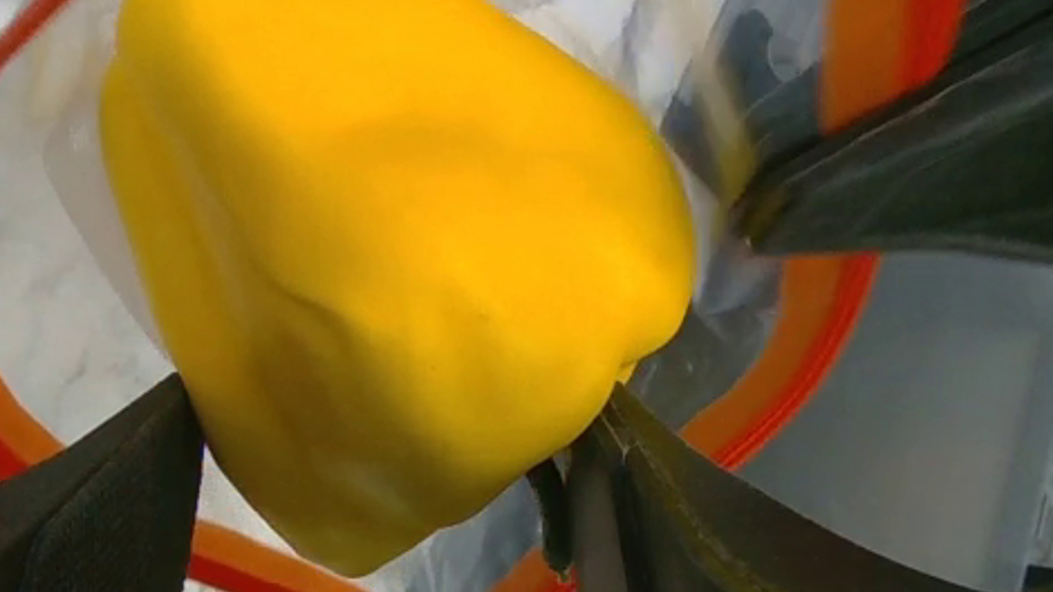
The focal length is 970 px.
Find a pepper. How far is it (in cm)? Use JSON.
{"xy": [399, 193], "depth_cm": 11.2}
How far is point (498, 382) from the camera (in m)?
0.109
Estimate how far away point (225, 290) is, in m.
0.122
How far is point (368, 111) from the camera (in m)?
0.118
